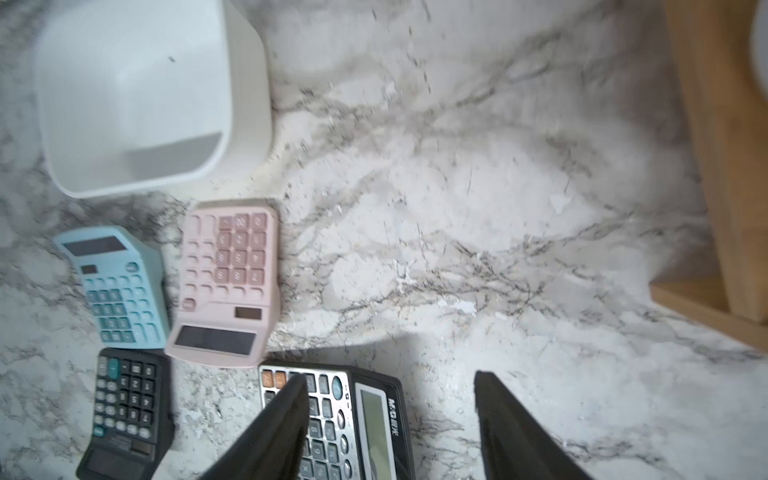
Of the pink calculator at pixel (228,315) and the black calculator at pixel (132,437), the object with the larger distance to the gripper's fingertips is the black calculator.
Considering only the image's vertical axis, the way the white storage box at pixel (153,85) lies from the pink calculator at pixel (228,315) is up.
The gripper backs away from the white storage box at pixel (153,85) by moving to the right.
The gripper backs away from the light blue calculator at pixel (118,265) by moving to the right.
